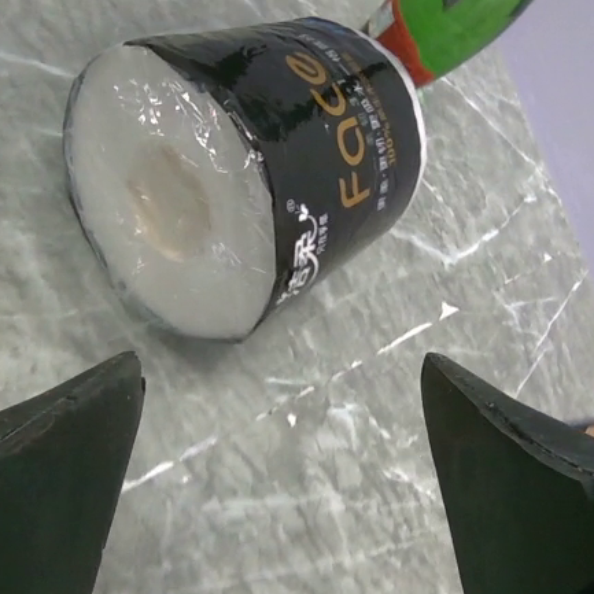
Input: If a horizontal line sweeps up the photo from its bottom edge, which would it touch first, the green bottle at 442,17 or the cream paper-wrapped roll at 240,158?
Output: the cream paper-wrapped roll
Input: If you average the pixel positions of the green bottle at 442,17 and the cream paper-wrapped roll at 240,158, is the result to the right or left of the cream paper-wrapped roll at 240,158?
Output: right
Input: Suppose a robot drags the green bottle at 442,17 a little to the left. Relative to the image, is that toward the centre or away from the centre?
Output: toward the centre
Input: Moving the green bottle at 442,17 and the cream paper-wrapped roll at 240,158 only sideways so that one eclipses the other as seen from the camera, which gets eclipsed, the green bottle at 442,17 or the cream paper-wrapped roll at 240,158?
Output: the green bottle
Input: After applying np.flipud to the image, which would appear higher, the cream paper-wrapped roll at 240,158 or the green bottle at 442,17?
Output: the cream paper-wrapped roll
